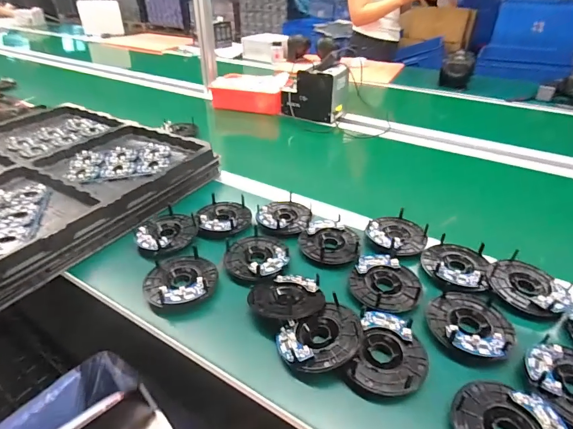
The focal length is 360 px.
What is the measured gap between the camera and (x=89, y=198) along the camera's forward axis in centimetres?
61.6

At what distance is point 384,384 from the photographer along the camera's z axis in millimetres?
392

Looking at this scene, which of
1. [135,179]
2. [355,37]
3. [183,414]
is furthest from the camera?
[355,37]

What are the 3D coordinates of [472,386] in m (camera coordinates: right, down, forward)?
(0.203, 0.187, 0.389)

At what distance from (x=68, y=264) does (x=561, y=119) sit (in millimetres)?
1720

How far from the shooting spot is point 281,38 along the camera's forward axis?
176.3 centimetres

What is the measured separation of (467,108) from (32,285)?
1890mm

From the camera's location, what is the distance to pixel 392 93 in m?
2.05

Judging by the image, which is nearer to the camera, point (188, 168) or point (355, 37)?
point (188, 168)

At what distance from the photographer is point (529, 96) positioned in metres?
1.30

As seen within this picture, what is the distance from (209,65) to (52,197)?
0.84 metres

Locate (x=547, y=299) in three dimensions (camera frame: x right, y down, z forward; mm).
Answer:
(342, 111, 470)

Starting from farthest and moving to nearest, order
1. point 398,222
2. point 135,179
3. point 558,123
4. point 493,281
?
point 558,123, point 135,179, point 398,222, point 493,281

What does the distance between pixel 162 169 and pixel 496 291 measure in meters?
0.63

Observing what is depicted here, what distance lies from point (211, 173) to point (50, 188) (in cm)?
30.8

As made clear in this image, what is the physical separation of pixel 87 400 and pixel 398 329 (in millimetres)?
527

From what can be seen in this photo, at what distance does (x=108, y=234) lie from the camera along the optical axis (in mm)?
608

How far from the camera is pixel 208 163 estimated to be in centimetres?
77.9

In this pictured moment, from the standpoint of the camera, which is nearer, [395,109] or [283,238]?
[283,238]

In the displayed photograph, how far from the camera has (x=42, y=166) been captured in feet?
2.44

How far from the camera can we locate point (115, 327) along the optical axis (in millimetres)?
703

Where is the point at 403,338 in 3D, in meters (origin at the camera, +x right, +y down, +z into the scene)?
(0.140, 0.149, 0.430)

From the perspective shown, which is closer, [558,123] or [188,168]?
[188,168]
